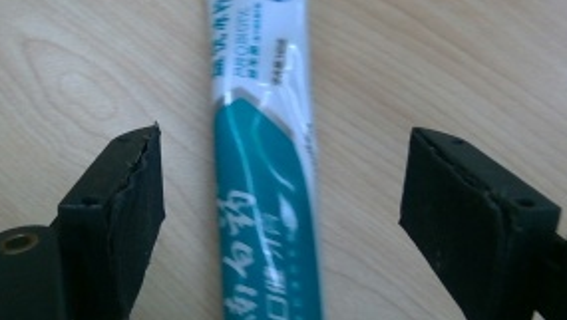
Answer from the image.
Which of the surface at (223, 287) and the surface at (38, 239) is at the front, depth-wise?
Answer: The surface at (38, 239)
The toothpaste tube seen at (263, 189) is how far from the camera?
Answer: 13.0 cm
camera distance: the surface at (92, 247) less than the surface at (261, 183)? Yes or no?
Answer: Yes
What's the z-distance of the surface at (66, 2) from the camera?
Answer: 15.9 cm
